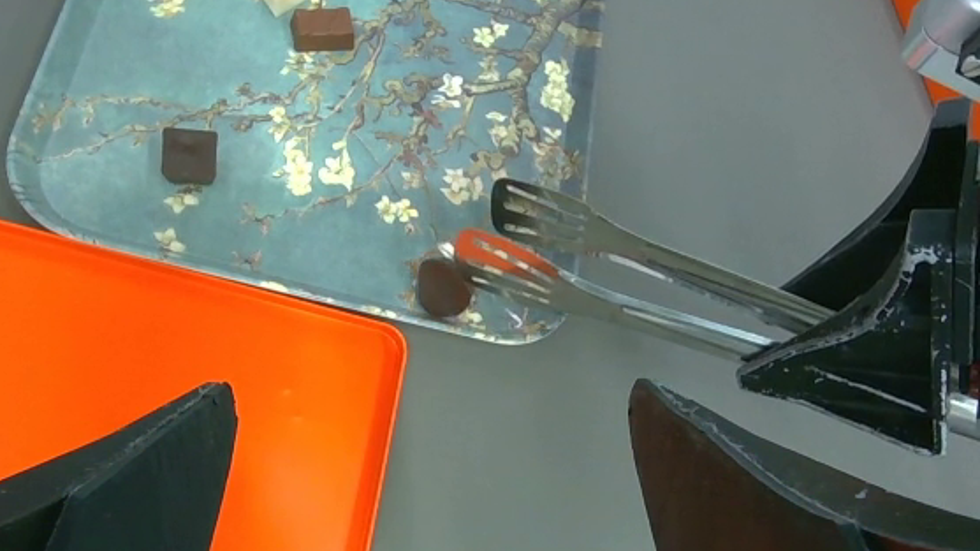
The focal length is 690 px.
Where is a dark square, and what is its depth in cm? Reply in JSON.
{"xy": [189, 148], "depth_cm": 35.2}
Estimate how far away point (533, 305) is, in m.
0.393
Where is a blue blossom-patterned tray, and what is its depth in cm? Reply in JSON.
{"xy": [359, 157], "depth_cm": 39.5}
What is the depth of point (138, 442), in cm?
10.6
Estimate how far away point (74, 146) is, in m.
0.353
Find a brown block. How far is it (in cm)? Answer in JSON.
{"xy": [317, 27], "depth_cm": 39.5}
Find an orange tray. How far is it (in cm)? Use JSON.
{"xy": [13, 344], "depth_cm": 32.1}
